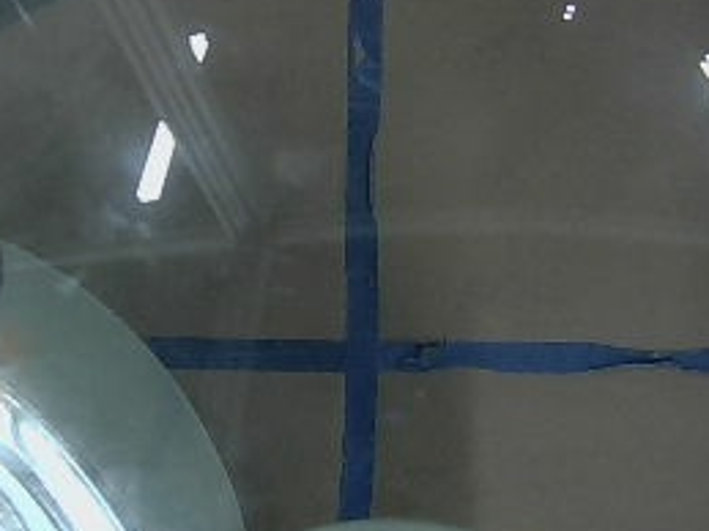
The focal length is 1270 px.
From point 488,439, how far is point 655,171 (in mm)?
96

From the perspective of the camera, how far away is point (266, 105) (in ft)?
1.251

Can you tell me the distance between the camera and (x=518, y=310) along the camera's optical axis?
390mm

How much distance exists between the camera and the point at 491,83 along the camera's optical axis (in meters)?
0.384

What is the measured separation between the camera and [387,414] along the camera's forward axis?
0.392 metres

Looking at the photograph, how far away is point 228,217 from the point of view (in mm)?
384

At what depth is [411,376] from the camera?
391mm

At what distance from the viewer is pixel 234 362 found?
1.276ft

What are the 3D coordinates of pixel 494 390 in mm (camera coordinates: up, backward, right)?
(-39, -392, 43)

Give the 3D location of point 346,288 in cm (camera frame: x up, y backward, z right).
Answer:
(-0.7, -38.8, -0.3)

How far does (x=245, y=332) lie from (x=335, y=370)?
0.099 ft

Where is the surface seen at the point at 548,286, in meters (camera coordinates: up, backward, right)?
(-0.006, -0.389, 0.059)

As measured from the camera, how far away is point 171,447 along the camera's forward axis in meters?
0.311

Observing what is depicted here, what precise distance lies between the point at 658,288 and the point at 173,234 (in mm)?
148

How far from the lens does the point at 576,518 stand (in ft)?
1.302

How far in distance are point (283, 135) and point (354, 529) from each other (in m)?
0.238
